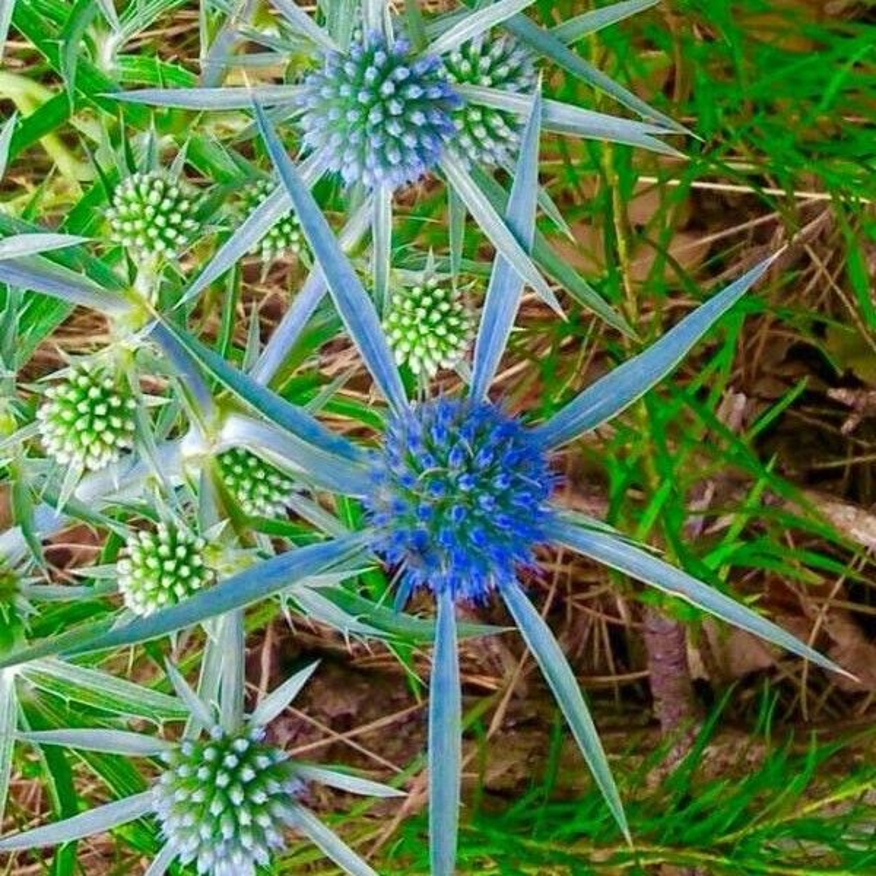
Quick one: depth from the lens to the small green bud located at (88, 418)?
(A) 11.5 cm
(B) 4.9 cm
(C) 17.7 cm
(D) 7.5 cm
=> (C) 17.7 cm
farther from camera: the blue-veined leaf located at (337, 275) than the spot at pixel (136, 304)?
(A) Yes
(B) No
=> (B) No
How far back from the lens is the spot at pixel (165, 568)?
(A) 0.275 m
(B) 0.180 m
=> (B) 0.180 m
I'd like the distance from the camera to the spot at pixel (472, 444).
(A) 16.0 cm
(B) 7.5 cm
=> (A) 16.0 cm
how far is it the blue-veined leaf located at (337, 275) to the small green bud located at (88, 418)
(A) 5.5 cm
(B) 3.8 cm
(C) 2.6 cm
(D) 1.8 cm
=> (B) 3.8 cm
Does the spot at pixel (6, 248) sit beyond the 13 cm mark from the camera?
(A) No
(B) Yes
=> (B) Yes
